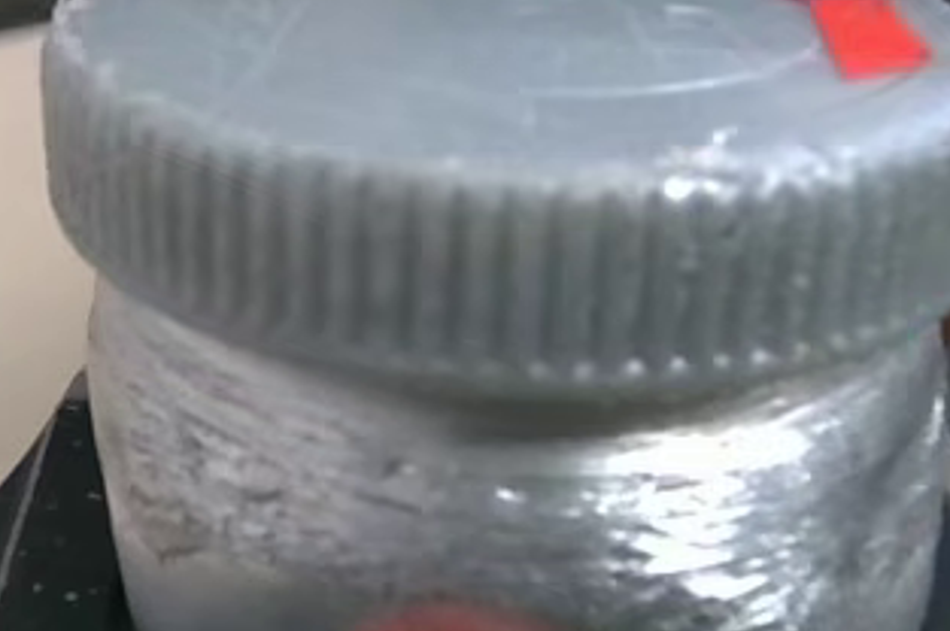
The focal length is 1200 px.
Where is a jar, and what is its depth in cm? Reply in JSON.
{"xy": [529, 268], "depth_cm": 5.1}
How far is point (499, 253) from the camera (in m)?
0.051
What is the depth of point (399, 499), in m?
0.055
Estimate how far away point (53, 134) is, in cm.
6.0
